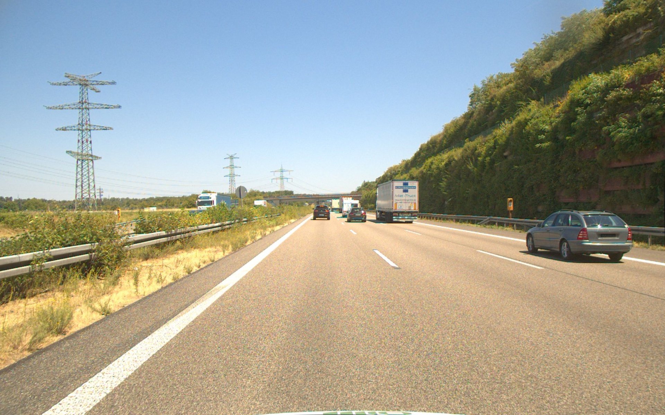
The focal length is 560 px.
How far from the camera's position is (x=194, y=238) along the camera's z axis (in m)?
19.8

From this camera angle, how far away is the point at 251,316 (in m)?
7.81

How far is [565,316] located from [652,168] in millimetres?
22949

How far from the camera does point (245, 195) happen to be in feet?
117

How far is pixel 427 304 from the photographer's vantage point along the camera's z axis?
8.84 metres

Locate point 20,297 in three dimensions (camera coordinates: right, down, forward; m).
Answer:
(-4.97, 1.40, 8.77)

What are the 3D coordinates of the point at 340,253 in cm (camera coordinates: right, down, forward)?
(10, 156, 1848)

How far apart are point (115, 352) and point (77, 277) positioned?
460 centimetres

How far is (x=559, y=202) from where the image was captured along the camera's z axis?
38.8 metres

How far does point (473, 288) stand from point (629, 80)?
26.6 metres

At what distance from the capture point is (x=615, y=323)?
7439mm

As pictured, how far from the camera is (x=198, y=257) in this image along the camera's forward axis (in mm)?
16286

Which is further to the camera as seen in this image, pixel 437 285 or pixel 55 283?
pixel 437 285

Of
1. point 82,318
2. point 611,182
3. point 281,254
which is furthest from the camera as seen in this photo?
point 611,182

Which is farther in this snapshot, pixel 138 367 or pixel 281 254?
pixel 281 254

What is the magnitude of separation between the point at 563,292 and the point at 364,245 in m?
12.5

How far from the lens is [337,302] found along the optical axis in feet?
29.4

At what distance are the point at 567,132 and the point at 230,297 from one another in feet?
114

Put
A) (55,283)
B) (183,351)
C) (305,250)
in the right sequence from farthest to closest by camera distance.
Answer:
1. (305,250)
2. (55,283)
3. (183,351)

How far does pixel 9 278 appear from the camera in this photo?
8.18 meters

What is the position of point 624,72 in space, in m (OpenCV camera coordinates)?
(16.58, -7.27, 32.36)

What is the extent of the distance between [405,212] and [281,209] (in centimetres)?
1633

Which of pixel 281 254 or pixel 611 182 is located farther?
pixel 611 182
